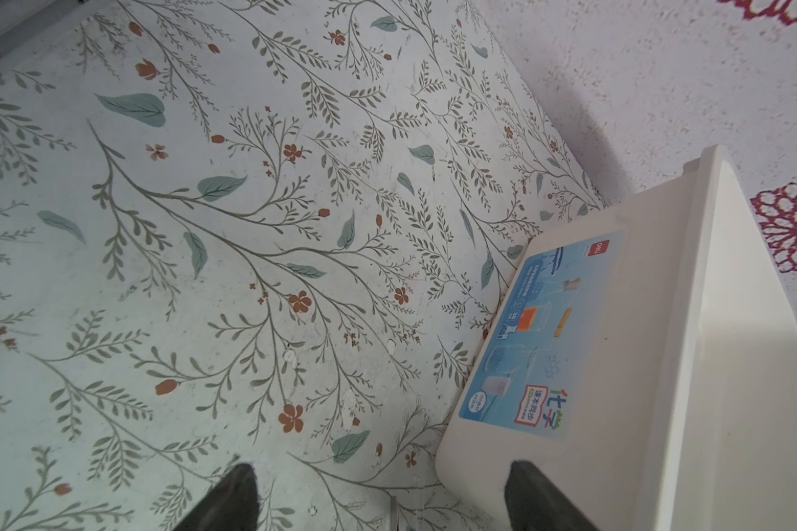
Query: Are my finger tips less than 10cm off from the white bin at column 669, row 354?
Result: No
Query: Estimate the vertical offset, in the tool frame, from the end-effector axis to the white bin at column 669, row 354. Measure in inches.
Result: The up/down offset of the white bin at column 669, row 354 from the tool axis, in the gripper frame, is 0.9in down.
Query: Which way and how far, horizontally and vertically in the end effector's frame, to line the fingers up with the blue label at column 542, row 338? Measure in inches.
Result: Move the gripper 5.1in to the right and 2.9in down.
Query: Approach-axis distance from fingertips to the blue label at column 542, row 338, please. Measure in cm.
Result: 16.9cm forward.
